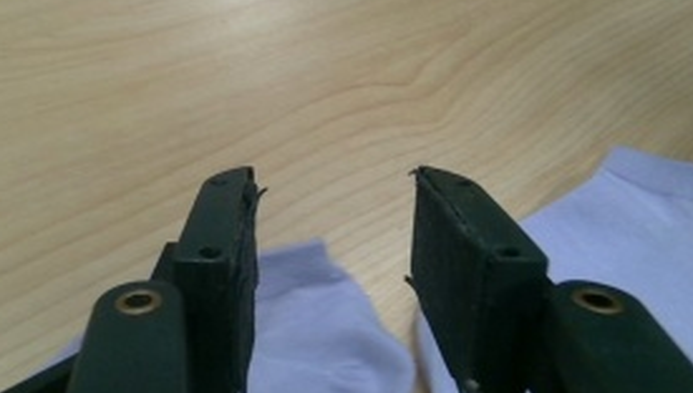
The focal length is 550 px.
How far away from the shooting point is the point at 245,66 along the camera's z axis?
258mm

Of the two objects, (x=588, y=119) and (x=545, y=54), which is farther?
(x=545, y=54)

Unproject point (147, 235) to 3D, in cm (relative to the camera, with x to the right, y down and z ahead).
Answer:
(-7.6, 1.5, 20.1)

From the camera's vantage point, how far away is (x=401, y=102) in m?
0.264

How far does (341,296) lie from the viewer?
0.200 m

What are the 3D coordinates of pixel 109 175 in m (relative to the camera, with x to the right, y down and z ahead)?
(-0.096, -0.009, 0.212)

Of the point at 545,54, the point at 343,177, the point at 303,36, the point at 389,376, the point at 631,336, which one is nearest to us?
the point at 631,336

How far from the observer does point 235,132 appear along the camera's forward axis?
235mm

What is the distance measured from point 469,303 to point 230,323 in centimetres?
3.5

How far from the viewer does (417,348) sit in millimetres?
198

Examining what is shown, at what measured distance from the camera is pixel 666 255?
0.787 ft

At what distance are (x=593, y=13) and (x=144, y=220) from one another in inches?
10.93

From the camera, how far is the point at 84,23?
25.4 centimetres

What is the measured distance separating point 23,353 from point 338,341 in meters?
0.105

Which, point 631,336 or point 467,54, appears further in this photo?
point 467,54

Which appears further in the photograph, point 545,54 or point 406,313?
point 545,54

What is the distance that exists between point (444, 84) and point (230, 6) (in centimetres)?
11.7

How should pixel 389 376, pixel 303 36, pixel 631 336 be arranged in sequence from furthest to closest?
1. pixel 303 36
2. pixel 389 376
3. pixel 631 336

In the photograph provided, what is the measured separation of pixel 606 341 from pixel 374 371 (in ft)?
0.424

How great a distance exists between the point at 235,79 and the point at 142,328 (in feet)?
0.666

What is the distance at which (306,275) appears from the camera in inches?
7.84

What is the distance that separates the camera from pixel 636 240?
24.0 centimetres

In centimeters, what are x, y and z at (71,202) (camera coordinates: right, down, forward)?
(-10.7, 0.3, 20.2)
